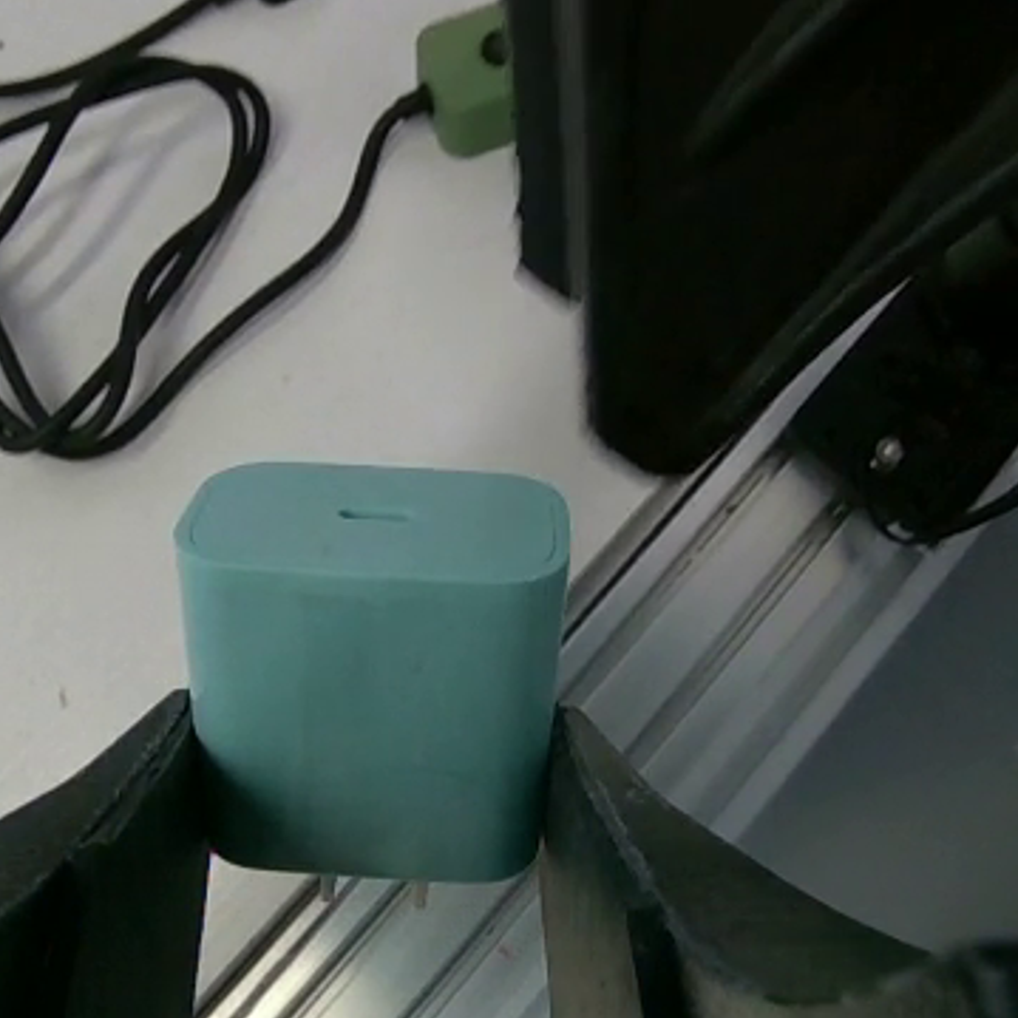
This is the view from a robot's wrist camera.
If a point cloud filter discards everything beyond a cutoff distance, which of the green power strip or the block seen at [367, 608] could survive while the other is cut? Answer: the block
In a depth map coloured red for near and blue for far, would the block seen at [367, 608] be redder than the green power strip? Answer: yes
